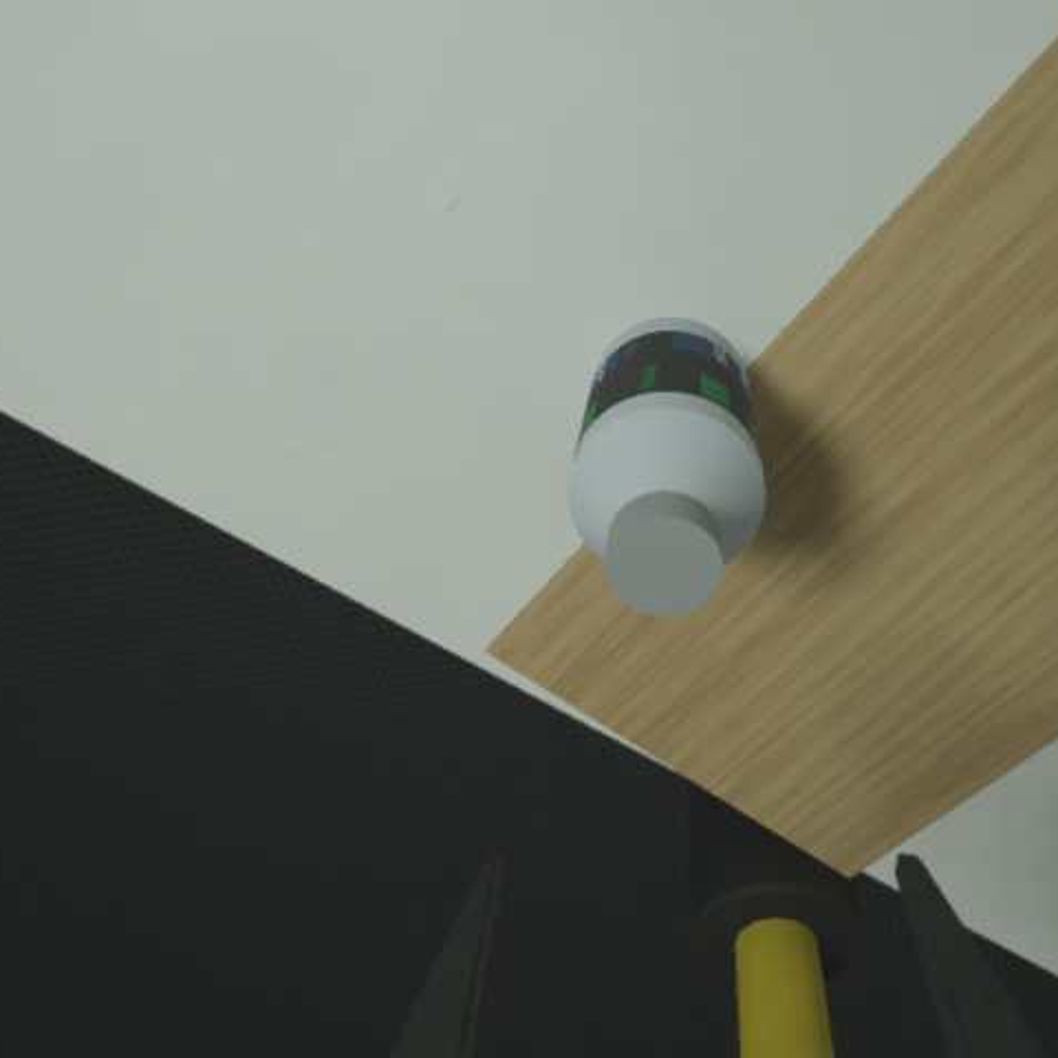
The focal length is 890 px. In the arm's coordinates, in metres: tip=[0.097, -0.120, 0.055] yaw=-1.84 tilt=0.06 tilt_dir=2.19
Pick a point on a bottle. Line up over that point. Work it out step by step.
Bottle: at (666, 463)
Where the gripper would land: (696, 570)
Offset right in the picture: about -0.007 m
Offset up in the picture: about 0.019 m
Picture right, in the arm's axes = (cos(yaw), sin(yaw)) = (cos(-1.84), sin(-1.84)) = (-0.266, -0.964)
Picture up, in the arm's axes = (-sin(yaw), cos(yaw)) = (0.964, -0.266)
Move = offset right * picture right + offset up * picture up = -0.007 * (-0.266, -0.964) + 0.019 * (0.964, -0.266) = (0.020, 0.002) m
New position = tip + move = (0.097, -0.120) + (0.020, 0.002) = (0.117, -0.118) m
Length of the move = sqrt(0.020^2 + 0.002^2) = 0.02010 m
Lined up to begin with (within 0.02 m)? 0.02010 >= 0.02, so no
